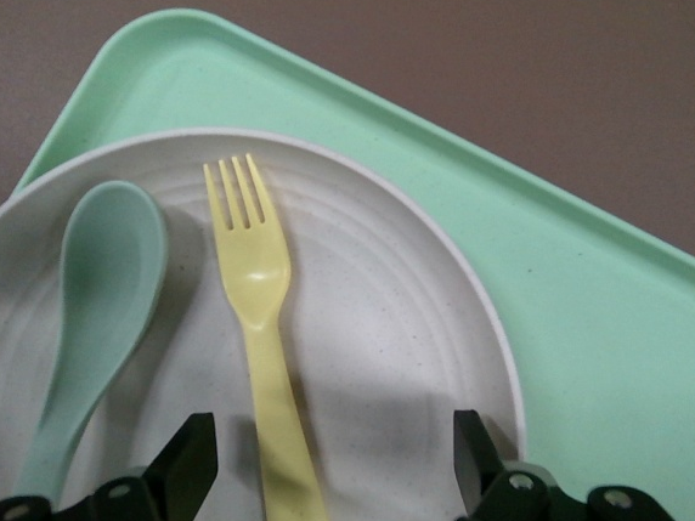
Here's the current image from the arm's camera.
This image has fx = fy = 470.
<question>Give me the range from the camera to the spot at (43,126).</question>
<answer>approximately 191 millimeters</answer>
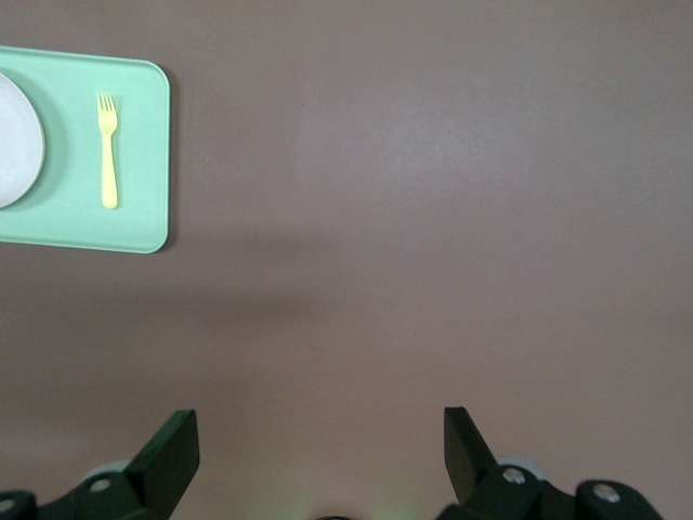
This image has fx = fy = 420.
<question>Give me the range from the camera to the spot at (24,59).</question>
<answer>approximately 570 millimeters</answer>
